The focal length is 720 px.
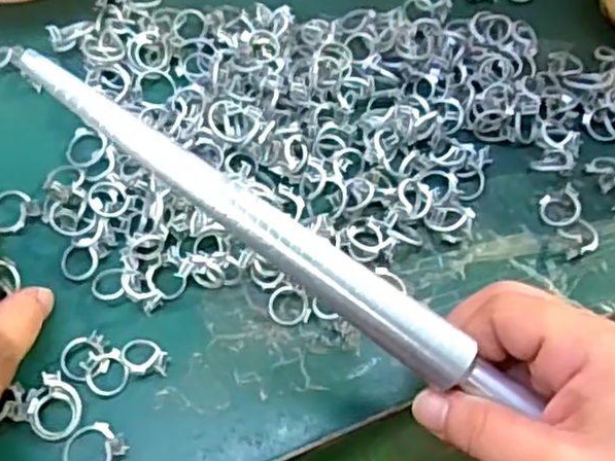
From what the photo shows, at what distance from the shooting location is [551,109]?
380mm

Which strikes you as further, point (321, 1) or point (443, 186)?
point (321, 1)

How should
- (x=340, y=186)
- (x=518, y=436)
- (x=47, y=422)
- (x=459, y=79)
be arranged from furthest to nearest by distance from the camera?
(x=459, y=79)
(x=340, y=186)
(x=47, y=422)
(x=518, y=436)

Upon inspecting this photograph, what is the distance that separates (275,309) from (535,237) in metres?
0.132

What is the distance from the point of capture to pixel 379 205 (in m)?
0.354

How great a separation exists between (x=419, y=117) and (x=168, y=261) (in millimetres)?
142

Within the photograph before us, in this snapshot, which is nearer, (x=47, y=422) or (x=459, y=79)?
(x=47, y=422)

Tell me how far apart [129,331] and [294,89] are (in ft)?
0.492

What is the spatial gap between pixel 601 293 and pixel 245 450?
180 mm

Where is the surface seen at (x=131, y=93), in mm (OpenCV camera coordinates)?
(-91, -71, 367)

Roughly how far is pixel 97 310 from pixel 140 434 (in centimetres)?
6.0

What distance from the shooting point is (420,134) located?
36.6 cm

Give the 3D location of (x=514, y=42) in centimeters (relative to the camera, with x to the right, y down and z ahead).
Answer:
(11.3, -10.3, 40.1)

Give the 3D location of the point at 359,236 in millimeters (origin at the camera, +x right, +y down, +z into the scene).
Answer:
(24, 3, 344)

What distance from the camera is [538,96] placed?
381 millimetres

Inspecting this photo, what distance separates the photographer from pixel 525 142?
37.7 centimetres

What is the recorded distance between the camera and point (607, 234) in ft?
1.177

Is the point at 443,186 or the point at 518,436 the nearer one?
the point at 518,436

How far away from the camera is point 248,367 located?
31.5 centimetres

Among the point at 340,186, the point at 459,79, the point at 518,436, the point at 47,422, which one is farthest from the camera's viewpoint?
the point at 459,79

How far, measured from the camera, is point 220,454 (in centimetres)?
29.8

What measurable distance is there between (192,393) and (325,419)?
5.8 centimetres

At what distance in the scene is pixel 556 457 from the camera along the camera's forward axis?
0.230 metres
